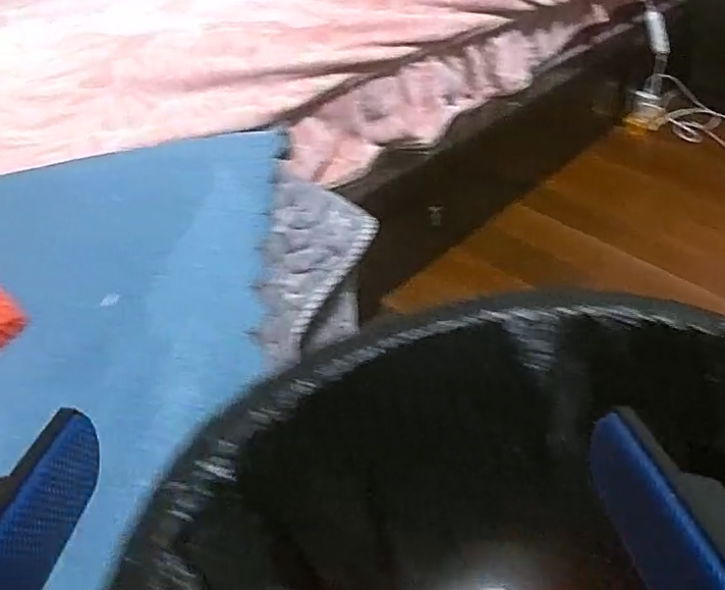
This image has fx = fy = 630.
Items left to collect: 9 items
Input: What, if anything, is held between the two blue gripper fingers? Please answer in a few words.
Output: Nothing is clearly held
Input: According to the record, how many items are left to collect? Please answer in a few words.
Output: 9 items
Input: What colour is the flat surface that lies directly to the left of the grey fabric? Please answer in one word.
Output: Blue
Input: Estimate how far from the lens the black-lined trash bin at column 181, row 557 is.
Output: 20.2 centimeters
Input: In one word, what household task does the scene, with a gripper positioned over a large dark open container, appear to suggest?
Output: Cleaning
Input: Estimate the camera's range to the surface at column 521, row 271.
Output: 110.7 centimeters
